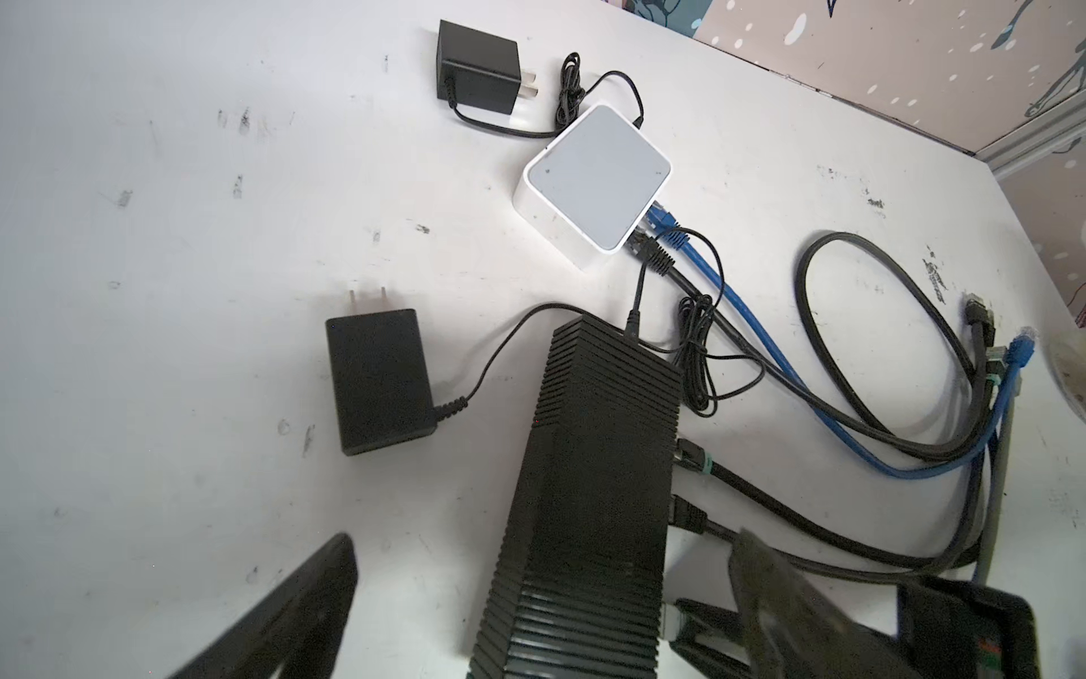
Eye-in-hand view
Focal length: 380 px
Could a parallel gripper set to 16 cm close around the small white box? Yep.
distance camera the small white box
Give it in centimetres. No need to be exact. 23 cm.
How far is the small white box at column 590, row 185 from the plug at column 481, row 74? Give it in centimetres. No need to be exact. 9 cm.
